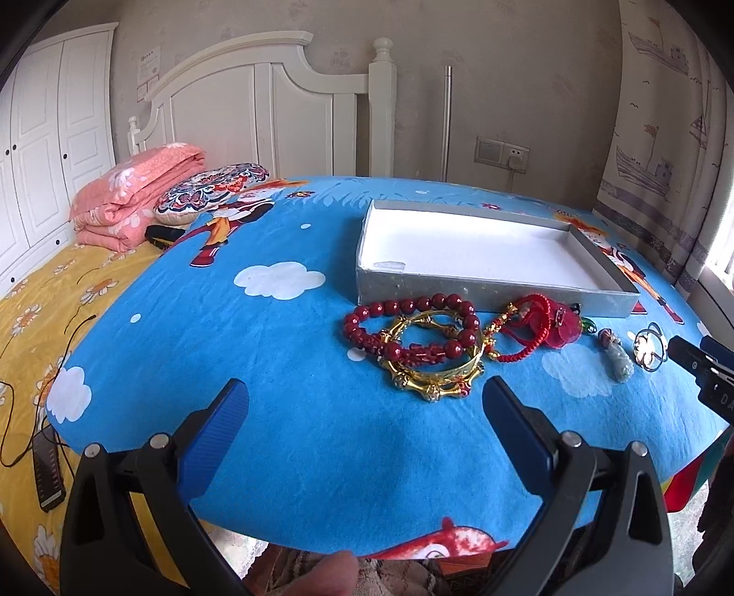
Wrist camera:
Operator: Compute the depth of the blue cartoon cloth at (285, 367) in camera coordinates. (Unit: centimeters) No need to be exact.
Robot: 17 centimeters, roughly.
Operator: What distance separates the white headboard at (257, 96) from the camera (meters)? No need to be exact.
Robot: It's 0.79 meters away.
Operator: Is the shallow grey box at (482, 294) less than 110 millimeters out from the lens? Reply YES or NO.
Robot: NO
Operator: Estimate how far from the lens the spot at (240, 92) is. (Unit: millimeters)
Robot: About 783 millimeters from the camera.
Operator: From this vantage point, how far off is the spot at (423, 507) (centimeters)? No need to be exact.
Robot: That's 10 centimeters.
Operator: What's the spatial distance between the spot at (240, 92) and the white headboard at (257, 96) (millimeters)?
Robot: Just about 93 millimeters.
